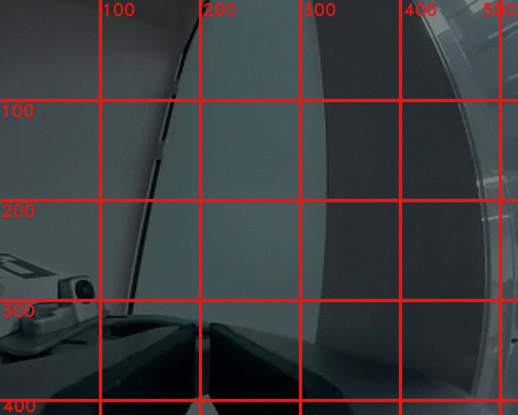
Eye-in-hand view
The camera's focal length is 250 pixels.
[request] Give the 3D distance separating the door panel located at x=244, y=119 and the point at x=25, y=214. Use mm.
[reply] 812mm
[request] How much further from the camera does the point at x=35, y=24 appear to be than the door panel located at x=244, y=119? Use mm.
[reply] 293mm
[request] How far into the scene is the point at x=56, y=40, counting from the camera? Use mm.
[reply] 777mm
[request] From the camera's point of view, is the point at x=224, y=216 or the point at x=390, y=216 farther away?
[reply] the point at x=224, y=216
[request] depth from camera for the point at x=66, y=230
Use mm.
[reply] 690mm
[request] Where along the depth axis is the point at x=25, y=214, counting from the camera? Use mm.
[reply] 621mm
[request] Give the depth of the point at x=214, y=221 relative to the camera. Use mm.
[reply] 440mm
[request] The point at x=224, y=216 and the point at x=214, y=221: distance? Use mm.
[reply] 27mm
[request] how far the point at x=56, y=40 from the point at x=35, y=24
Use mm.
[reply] 190mm
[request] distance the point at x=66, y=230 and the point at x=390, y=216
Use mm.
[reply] 919mm
